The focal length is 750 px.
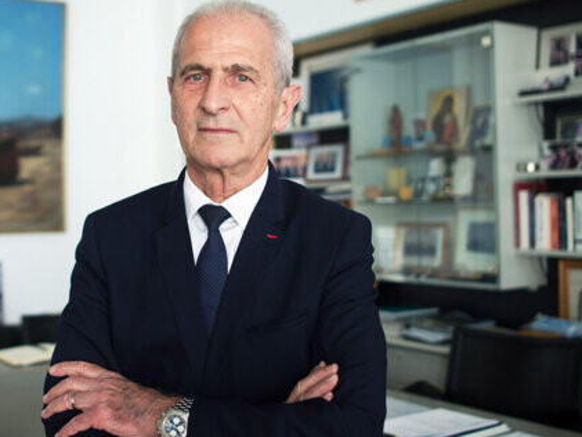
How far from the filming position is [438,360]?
3827 millimetres

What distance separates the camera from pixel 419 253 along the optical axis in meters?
4.26

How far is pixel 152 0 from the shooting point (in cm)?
596

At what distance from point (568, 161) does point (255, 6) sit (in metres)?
2.72

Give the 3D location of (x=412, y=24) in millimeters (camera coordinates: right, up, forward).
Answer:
(689, 1102, 4346)

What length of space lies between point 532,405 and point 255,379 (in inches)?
67.1

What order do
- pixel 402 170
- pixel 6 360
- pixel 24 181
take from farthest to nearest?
1. pixel 24 181
2. pixel 402 170
3. pixel 6 360

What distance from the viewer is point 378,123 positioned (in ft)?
14.6

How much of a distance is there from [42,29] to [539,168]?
3.82 metres

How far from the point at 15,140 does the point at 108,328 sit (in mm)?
4569

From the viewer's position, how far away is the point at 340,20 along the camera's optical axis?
14.4 feet

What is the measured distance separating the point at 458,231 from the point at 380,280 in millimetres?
639

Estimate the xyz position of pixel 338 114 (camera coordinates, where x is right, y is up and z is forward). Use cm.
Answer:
(29, 65, 474)

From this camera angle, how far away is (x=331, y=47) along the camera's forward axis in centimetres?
485

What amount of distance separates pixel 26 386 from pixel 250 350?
2.13 metres

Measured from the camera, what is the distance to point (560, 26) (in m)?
3.84

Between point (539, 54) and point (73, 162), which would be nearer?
point (539, 54)

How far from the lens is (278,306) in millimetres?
1308

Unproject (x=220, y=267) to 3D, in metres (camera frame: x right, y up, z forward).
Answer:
(-0.13, -0.09, 1.36)

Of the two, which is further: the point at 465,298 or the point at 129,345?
the point at 465,298

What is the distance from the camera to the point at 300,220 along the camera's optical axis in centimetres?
138

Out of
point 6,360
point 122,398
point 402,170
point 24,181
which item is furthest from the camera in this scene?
point 24,181

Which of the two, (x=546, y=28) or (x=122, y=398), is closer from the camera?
(x=122, y=398)
